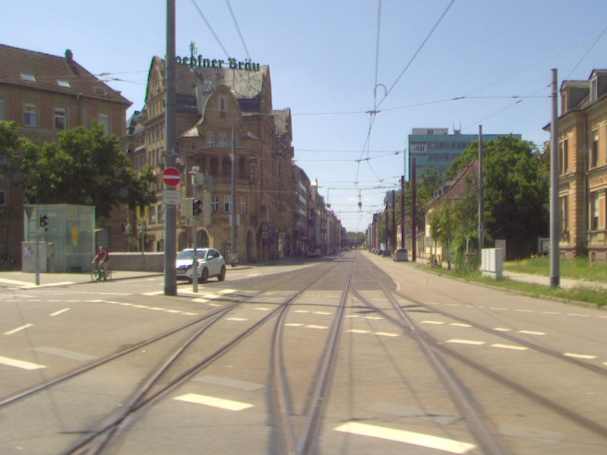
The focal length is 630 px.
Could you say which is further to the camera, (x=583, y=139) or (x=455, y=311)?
(x=583, y=139)

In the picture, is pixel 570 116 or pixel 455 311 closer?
pixel 455 311

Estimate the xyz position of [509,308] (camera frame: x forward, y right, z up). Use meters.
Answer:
(16.85, 5.68, -2.13)

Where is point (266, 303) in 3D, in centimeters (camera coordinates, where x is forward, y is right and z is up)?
(1836, -105, -212)

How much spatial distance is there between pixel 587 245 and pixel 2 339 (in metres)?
41.2

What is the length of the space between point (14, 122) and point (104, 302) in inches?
1458

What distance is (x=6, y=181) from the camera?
57.4m

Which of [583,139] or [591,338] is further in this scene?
[583,139]

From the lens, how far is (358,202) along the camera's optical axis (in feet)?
192

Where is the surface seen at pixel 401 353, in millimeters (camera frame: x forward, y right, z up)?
(8964, 1430, -1768)

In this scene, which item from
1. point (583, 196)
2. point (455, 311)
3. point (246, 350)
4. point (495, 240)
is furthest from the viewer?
point (495, 240)

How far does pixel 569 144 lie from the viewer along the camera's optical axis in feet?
149

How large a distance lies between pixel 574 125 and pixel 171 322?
39.2 m

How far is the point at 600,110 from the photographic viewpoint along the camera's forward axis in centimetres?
4113

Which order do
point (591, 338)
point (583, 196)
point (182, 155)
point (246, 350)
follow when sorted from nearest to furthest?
point (246, 350) → point (591, 338) → point (583, 196) → point (182, 155)

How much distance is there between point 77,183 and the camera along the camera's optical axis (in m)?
51.0

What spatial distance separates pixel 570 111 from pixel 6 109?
1878 inches

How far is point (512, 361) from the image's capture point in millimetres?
8258

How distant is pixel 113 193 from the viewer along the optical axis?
5481 cm

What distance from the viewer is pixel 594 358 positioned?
8525mm

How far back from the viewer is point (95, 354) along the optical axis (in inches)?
365

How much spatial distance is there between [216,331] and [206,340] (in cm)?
120

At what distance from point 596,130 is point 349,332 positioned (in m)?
37.4
